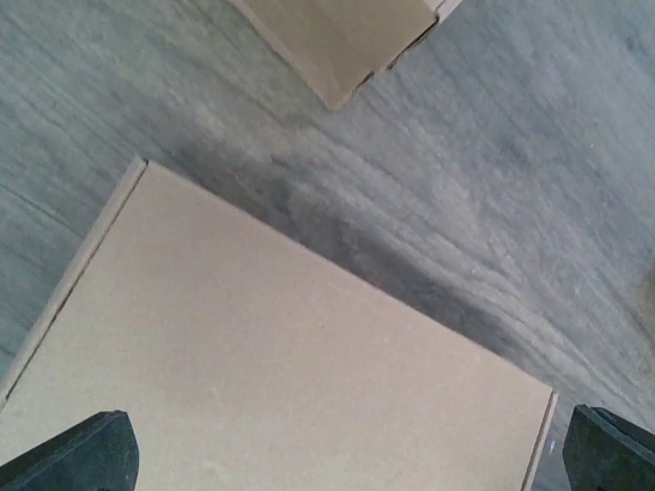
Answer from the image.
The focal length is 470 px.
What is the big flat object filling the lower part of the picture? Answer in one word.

Box

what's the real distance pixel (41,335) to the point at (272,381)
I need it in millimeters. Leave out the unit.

91

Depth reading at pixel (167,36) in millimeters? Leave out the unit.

268

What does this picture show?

It shows a plain brown cardboard box on a grey wood-grain surface, with another piece of cardboard at the top and dark gripper tips in the lower corners.

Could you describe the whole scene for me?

A large, flat brown cardboard box lies at an angle on a grey surface with a wood-grain look, and part of another brown cardboard item shows at the top edge. Two dark gripper fingertips poke in at the bottom left and bottom right corners.

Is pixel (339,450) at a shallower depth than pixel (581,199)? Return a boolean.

true

